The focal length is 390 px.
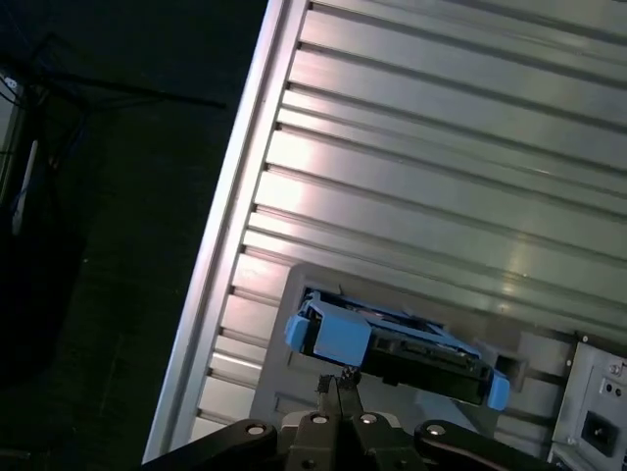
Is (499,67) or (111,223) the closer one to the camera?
(499,67)

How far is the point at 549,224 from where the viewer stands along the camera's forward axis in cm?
35.5

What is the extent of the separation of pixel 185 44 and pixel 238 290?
111.3 centimetres

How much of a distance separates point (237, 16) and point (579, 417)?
4.283 ft

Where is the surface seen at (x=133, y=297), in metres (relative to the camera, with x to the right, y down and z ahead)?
(-0.541, 0.172, 1.171)

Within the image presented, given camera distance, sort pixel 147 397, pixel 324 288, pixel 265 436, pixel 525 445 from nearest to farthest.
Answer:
pixel 265 436
pixel 324 288
pixel 525 445
pixel 147 397

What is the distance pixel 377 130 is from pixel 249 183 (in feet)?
0.42

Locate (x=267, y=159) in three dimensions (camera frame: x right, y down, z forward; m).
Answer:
(-0.042, -0.076, 0.365)

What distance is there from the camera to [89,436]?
45.98 inches

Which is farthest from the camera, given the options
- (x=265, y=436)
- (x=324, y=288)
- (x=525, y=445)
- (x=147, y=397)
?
(x=147, y=397)

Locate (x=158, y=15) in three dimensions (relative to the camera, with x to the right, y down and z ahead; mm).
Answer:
(-486, -712, 1213)

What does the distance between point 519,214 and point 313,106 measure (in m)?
0.22

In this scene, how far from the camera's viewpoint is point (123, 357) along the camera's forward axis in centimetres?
116.7

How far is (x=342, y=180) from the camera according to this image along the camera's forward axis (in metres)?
0.36

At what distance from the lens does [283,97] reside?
0.37 m

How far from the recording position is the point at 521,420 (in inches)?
13.88

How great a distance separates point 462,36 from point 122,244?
1.11 m

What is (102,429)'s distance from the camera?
1167 millimetres

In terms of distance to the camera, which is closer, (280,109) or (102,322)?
(280,109)

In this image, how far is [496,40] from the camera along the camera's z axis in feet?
1.17

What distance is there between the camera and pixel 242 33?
1.20 m

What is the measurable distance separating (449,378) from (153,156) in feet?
3.85
